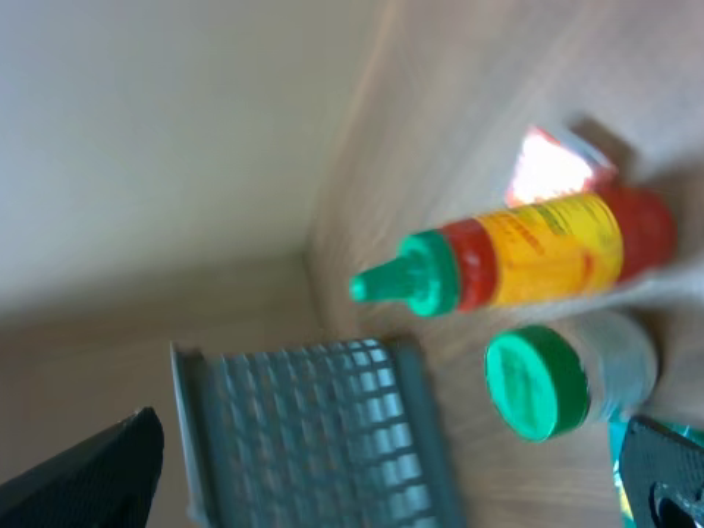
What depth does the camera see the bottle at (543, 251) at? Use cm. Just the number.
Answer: 21.9
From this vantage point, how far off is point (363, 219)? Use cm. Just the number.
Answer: 69.7
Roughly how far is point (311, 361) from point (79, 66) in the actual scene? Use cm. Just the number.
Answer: 39.8
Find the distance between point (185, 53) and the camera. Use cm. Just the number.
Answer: 53.5
